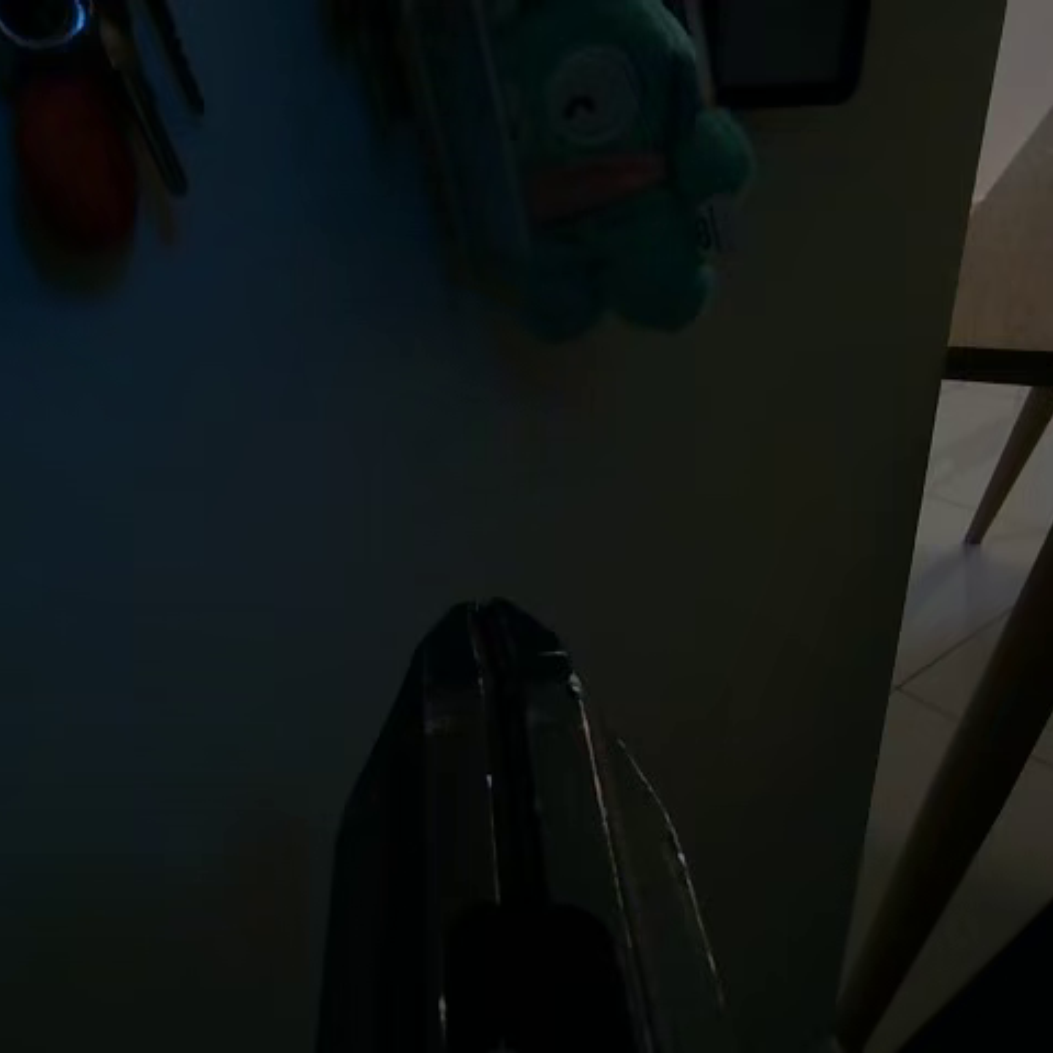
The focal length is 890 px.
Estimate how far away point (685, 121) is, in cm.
23.4
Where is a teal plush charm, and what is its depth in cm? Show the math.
Location: (621, 148)
Edge pixels: (515, 171), (751, 154)
Size in pixels = √((751 − 515)² + (171 − 154)²) = 237 px
True size ≈ 6.2 cm
Distance = focal length × true size ÷ size in pixels = 890 × 6.2 ÷ 237 = 23.3 cm
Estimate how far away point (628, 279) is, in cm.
25.0
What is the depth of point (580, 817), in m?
0.075
